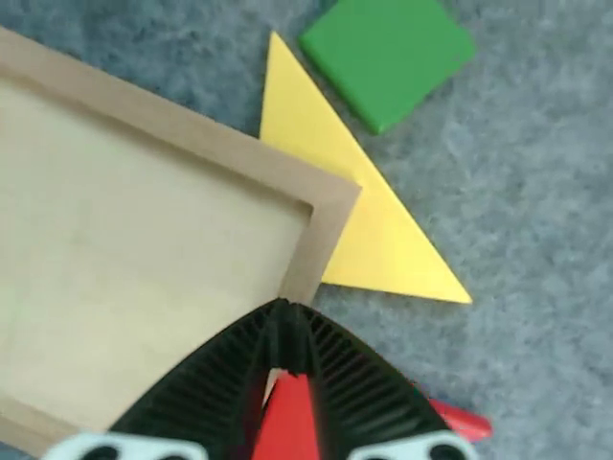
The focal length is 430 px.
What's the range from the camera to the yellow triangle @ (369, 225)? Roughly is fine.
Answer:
12 centimeters.
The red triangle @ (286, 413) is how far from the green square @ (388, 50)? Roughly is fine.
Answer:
11 centimeters.
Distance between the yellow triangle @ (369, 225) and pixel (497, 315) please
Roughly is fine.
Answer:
5 centimeters.
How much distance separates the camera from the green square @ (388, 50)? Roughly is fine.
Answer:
12 centimeters.
